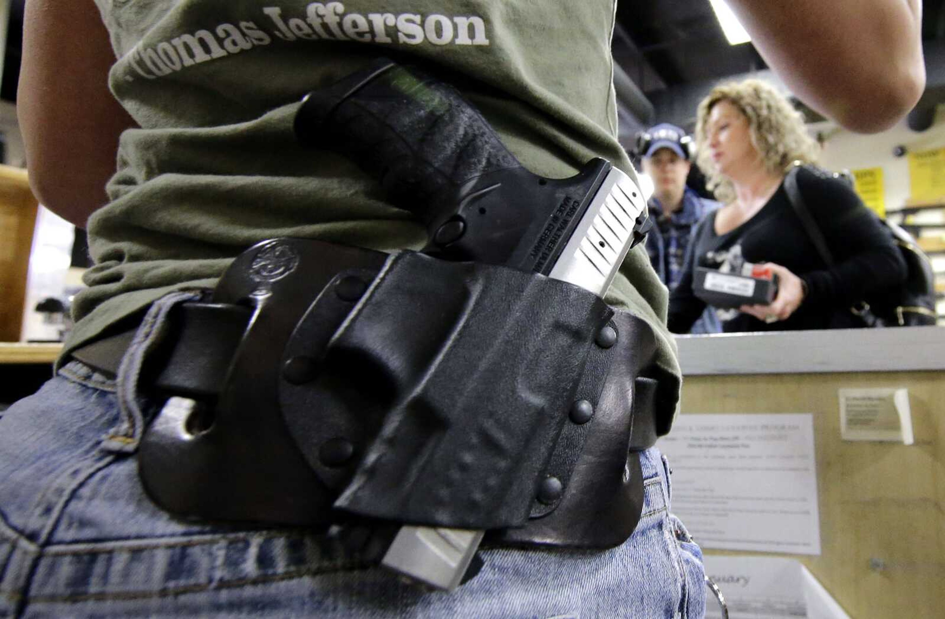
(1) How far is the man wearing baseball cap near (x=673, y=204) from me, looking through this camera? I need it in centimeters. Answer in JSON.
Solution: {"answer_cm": 231.9}
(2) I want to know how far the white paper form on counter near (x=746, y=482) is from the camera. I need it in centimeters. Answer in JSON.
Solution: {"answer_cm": 109.5}
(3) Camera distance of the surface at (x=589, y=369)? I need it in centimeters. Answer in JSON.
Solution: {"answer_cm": 45.0}
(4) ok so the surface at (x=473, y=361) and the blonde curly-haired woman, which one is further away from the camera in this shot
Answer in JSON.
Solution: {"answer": "blonde curly-haired woman"}
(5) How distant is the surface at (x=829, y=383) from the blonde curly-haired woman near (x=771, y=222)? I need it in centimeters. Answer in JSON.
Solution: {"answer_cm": 61.5}
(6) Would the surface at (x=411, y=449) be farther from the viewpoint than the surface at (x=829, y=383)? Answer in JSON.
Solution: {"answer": false}
